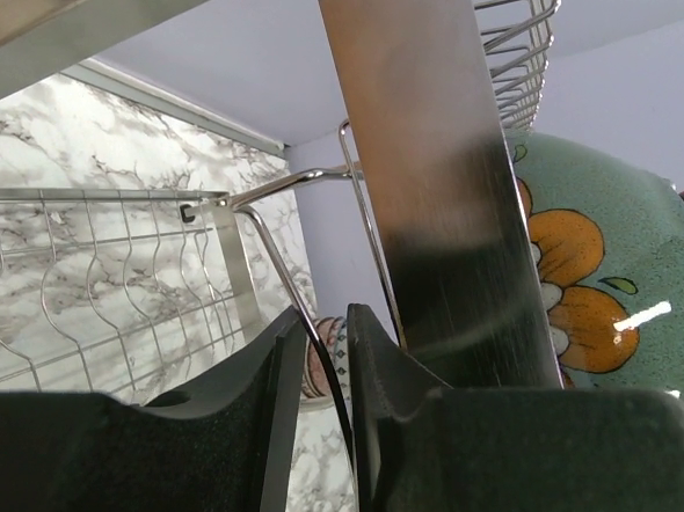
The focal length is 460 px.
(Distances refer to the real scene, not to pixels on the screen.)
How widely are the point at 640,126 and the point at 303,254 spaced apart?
1.966ft

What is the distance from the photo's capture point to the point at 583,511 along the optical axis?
1.13 inches

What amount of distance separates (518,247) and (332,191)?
2.568 ft

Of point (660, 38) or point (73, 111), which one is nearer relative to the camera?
point (73, 111)

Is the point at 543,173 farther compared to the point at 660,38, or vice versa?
the point at 660,38

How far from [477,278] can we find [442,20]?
0.075m

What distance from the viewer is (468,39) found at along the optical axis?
0.128m

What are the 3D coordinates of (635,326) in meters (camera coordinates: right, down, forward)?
(0.096, 0.023, 0.146)

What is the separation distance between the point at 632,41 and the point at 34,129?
0.825m

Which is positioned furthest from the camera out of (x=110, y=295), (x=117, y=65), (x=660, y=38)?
(x=660, y=38)

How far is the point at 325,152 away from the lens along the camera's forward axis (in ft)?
2.987

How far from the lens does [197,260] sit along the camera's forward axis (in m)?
0.572

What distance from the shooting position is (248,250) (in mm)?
684

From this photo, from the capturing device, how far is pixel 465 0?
0.127 meters

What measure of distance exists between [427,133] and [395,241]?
0.033 metres

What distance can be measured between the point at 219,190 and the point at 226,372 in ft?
1.946

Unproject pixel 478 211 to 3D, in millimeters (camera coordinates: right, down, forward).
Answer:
(39, -13, 131)

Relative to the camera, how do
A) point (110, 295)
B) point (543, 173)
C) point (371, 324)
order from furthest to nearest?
point (110, 295) > point (543, 173) > point (371, 324)

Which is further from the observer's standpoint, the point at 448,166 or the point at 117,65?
the point at 117,65

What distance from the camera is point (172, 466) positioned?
0.134 ft

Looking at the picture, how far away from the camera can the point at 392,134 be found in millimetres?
135

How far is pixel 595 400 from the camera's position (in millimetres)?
34

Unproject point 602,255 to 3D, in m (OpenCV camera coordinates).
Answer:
(0.087, 0.000, 0.149)
